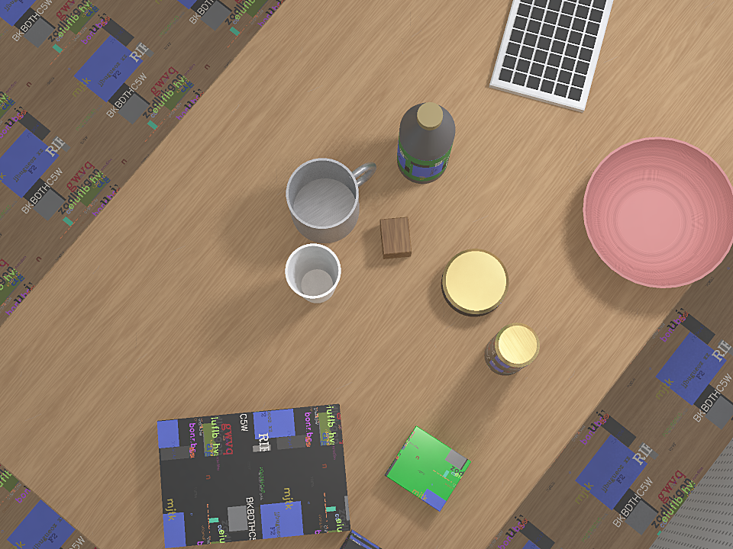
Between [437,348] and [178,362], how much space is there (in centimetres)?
33.4

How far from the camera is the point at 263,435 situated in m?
1.437

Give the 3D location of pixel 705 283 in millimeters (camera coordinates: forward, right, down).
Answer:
(2275, 671, 17)

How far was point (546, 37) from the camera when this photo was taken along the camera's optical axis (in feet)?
5.036

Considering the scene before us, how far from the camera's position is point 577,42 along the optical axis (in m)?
1.534

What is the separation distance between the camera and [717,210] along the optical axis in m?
1.482

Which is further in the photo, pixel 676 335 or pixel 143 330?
pixel 676 335

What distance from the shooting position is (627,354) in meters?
1.482

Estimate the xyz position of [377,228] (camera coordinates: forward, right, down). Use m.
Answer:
(1.510, 0.015, -0.061)

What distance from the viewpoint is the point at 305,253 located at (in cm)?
141.6

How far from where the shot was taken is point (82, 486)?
145.6 cm

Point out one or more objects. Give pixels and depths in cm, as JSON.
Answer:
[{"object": "box", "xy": [427, 468], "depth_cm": 143.1}, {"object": "can", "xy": [474, 282], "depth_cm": 146.2}]

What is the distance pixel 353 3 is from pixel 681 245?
54.5 centimetres

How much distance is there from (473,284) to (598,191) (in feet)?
0.679

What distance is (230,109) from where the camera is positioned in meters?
1.537

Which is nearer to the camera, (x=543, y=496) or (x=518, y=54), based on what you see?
(x=518, y=54)

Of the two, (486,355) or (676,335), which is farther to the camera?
(676,335)

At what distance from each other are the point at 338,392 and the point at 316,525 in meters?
0.171
